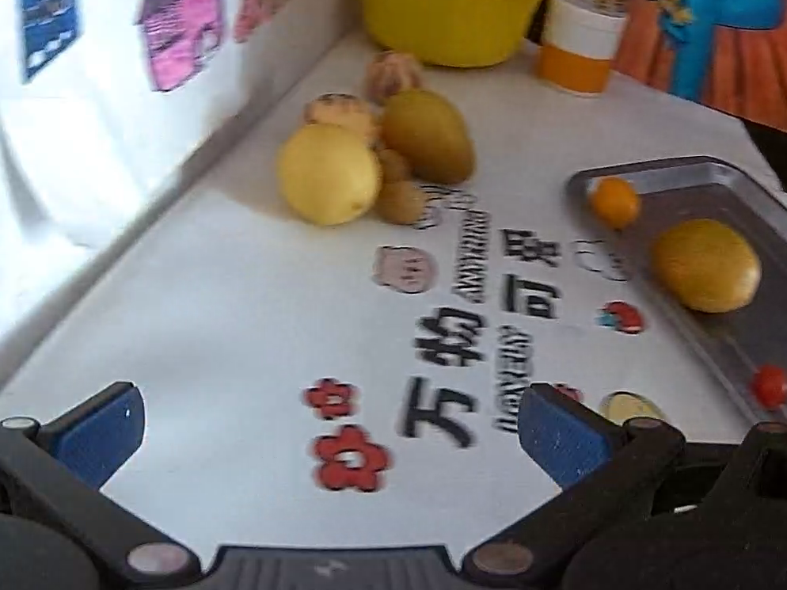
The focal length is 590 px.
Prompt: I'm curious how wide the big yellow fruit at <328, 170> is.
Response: 5.6 cm.

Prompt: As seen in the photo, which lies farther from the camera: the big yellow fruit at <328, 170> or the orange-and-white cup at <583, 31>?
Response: The orange-and-white cup.

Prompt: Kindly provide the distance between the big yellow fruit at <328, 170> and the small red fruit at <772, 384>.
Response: 26.7 cm.

